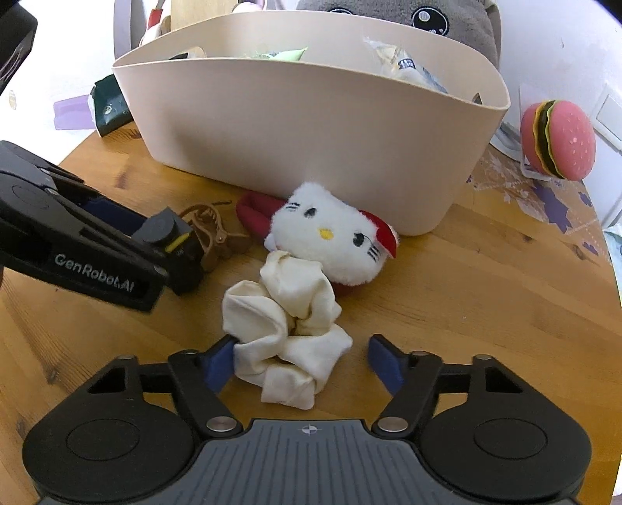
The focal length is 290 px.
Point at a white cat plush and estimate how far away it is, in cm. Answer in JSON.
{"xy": [314, 227], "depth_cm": 14.9}
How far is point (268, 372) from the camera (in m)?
0.119
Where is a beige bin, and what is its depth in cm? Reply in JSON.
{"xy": [393, 148], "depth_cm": 13.4}
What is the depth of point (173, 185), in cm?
23.2
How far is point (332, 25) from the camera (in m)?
0.226
